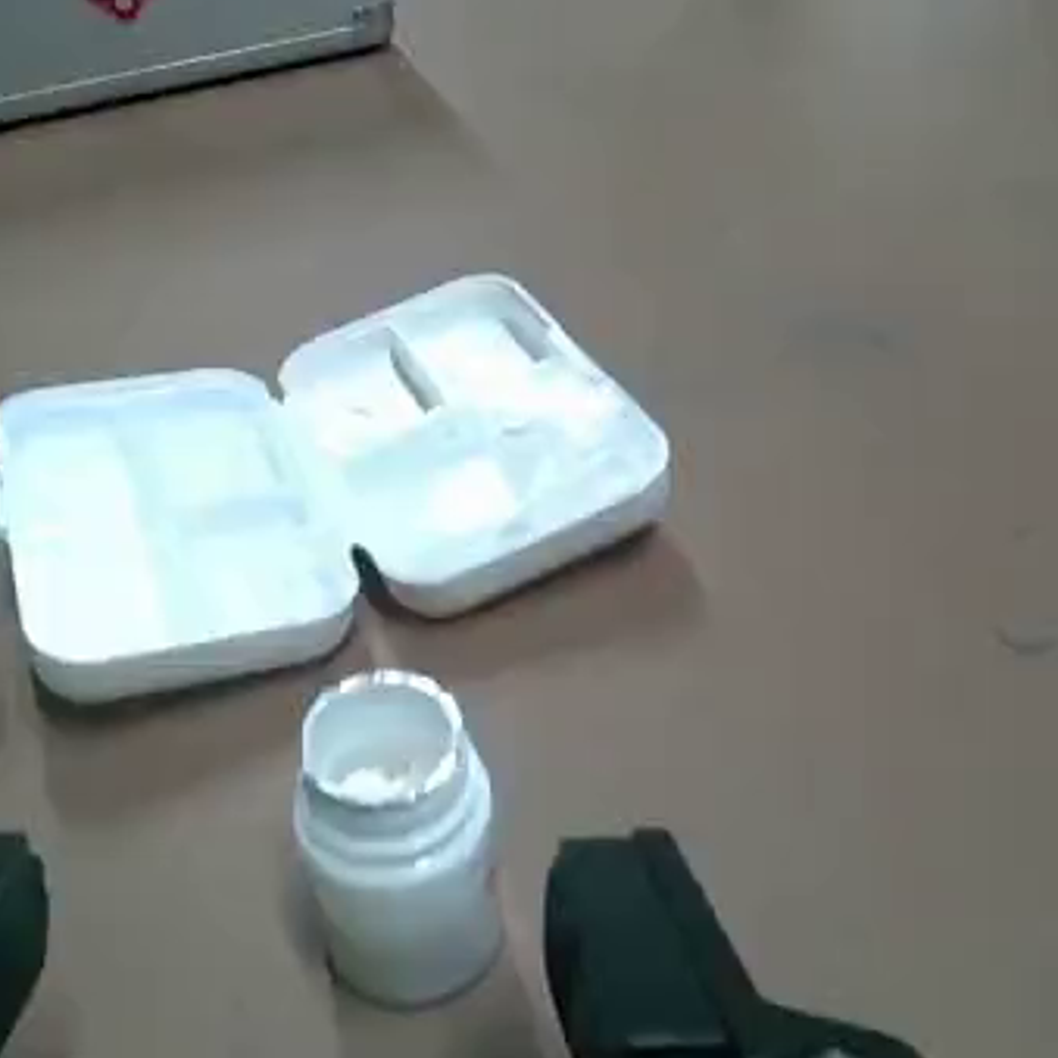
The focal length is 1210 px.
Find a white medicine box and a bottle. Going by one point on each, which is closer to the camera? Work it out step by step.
White medicine box: pixel (182, 516), depth ≈ 29.9 cm
Bottle: pixel (397, 781), depth ≈ 19.6 cm
Depths: 19.6 < 29.9
Closer to the camera: bottle
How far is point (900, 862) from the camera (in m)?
0.223
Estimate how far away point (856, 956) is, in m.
0.209
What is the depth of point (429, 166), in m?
0.476
